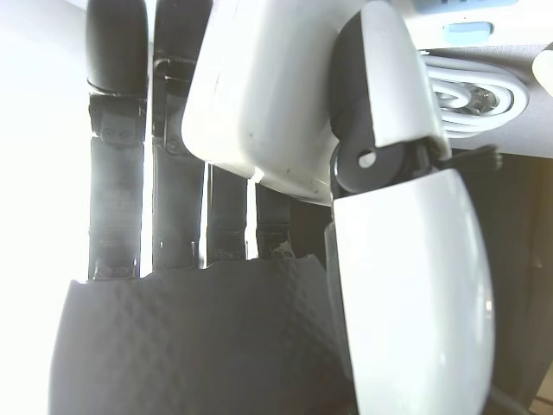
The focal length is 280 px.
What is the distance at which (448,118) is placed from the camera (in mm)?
204
